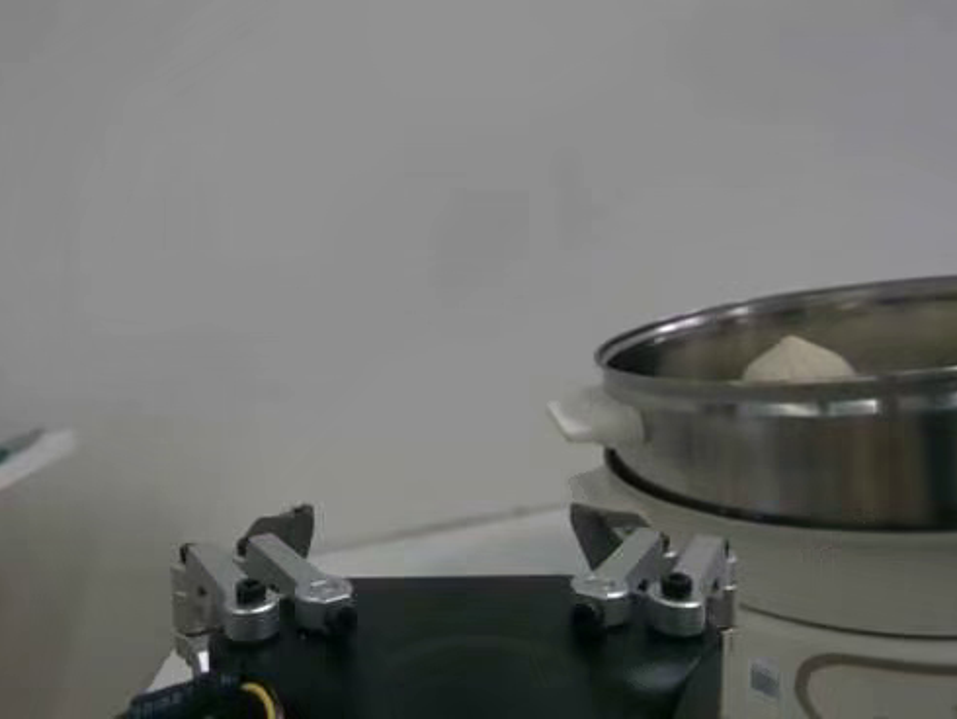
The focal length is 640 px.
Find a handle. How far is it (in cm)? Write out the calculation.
Location: (592, 419)
Opposite edges: (551, 417), (639, 417)
Span in the image = 639 - 551 = 88 px
Actual span ≈ 5.6 cm
Distance from the camera = focal length × actual span / span in the image = 640 × 5.6 / 88 = 40.7 cm
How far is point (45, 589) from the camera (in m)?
0.766
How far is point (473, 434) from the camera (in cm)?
73.0
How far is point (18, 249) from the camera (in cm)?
70.8
